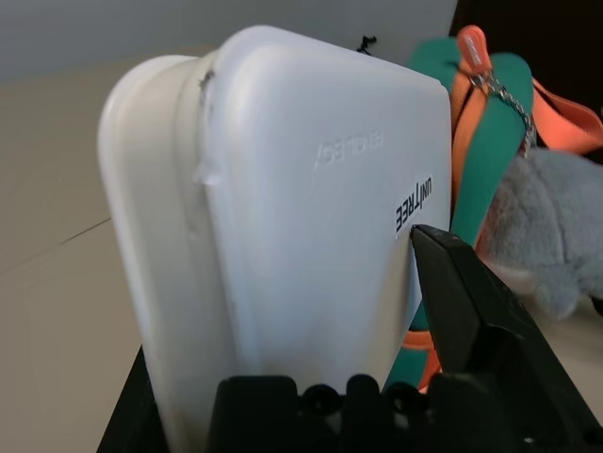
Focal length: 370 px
Input: So which is further, point <210, 91> or point <328, 364>?
A. point <328, 364> B. point <210, 91>
Output: A
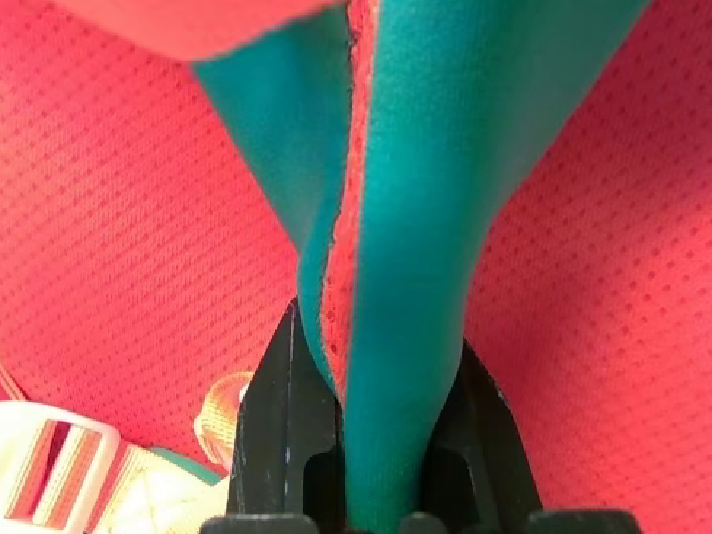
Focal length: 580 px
Input: So which is further, point <545, 280> or the pale buckle located at <31, 469>?
A. the pale buckle located at <31, 469> B. point <545, 280>
Output: A
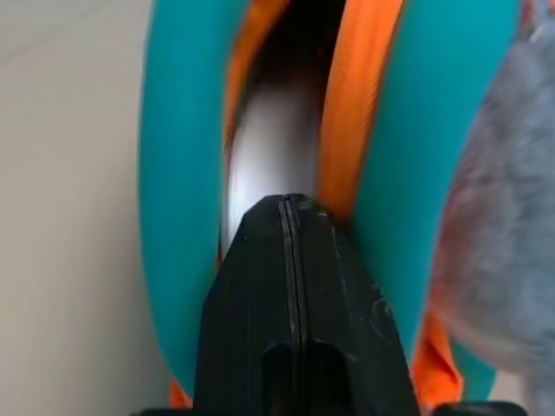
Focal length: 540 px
Input: So which is further, point <319, 346> or point <372, 6>?
A. point <319, 346> B. point <372, 6>
Output: B
